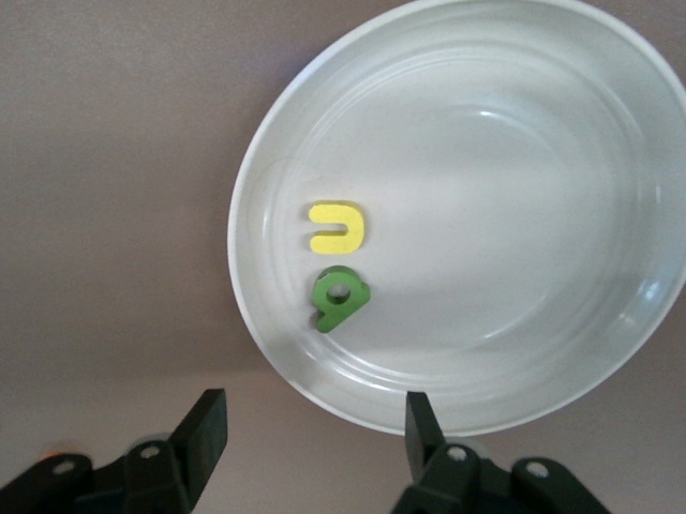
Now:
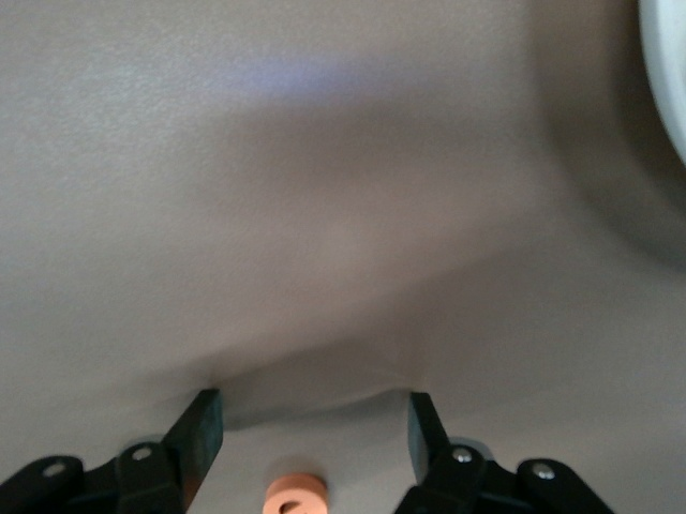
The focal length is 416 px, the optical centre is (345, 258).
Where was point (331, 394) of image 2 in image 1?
[86, 410]
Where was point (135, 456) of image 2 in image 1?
on the gripper
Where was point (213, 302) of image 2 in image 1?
[9, 343]
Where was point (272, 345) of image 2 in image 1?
[47, 375]
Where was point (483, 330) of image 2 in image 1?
[186, 395]
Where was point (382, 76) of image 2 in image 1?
[122, 246]
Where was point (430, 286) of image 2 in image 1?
[151, 364]
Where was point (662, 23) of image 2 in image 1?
[234, 285]
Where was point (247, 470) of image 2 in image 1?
[26, 444]
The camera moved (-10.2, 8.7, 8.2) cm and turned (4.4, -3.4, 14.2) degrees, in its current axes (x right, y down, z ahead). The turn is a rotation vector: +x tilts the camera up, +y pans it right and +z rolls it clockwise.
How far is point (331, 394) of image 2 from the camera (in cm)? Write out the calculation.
In image 1: (86, 410)
Lens distortion: small
Corrected for the turn = (86, 410) rotated by (-4.4, 3.4, -14.2) degrees = (159, 499)
Disparity in x = 159 - 331 = -172 px
Pixels from centre = 159 - 345 = -186 px
Depth = (focal length * move right - pixels from centre * move ahead) / disparity = (416 * (-10.2) - (-186) * 8.2) / (-172) = (-4243.2 - (-1525.2)) / (-172) = -2718 / (-172) = 15.8 cm
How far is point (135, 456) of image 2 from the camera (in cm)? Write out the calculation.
In image 1: it moves with the camera, so can't triangulate
Depth: about 10.9 cm
